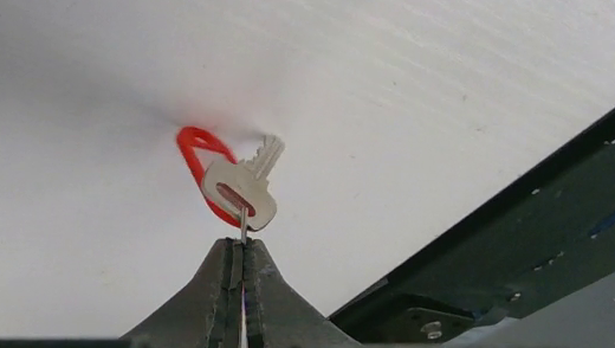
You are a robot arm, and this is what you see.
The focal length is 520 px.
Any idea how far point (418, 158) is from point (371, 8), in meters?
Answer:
That's roughly 0.078 meters.
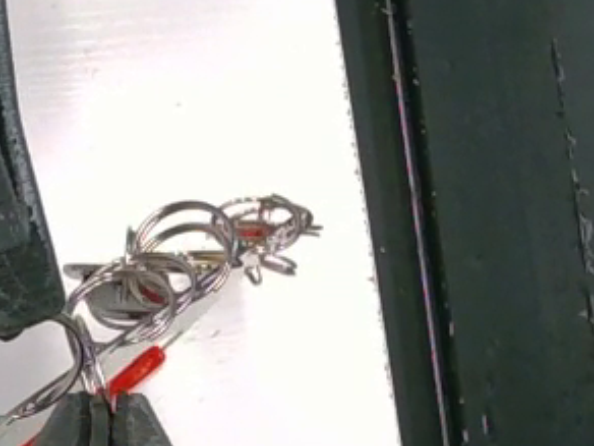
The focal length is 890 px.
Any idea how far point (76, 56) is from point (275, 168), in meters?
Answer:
That's roughly 0.095 meters.
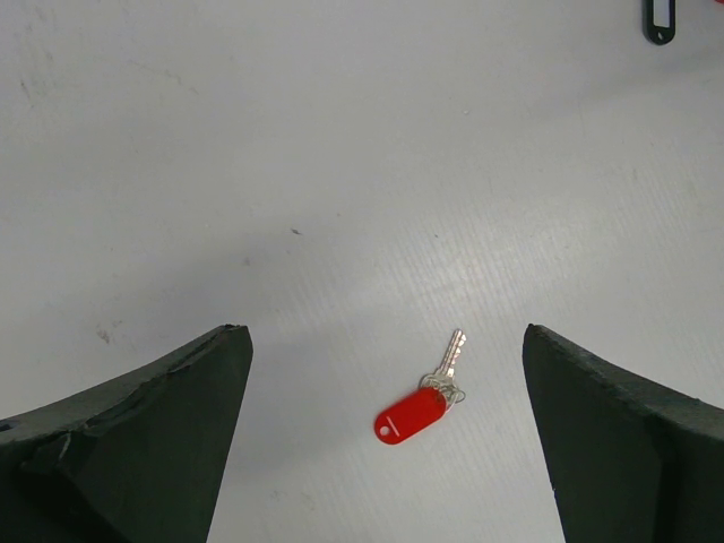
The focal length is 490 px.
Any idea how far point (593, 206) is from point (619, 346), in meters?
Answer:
That's roughly 0.095 meters.
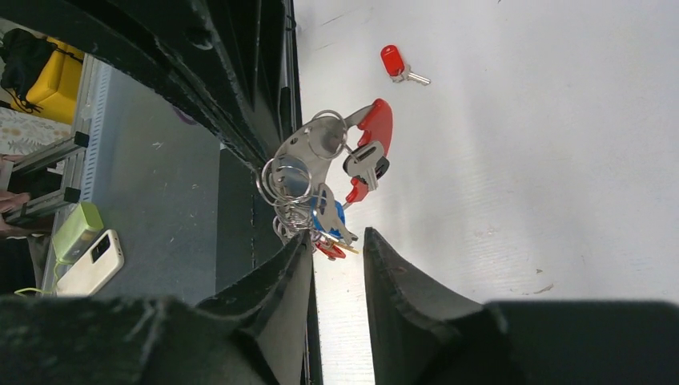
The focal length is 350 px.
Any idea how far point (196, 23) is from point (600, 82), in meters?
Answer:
That's roughly 0.377 meters.
